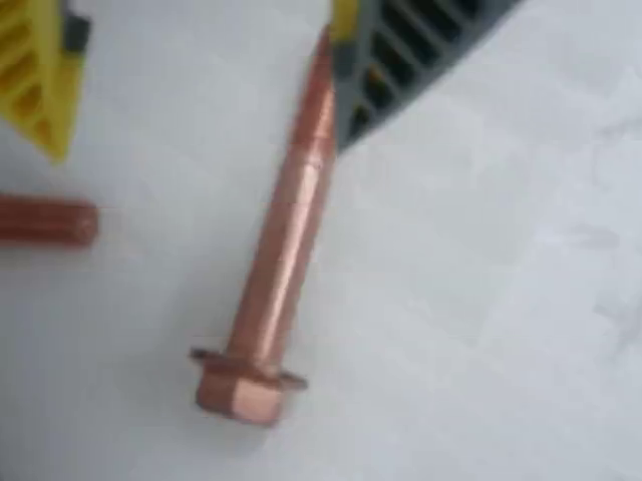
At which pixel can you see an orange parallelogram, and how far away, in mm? no orange parallelogram visible
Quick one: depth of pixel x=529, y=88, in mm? ~194 mm
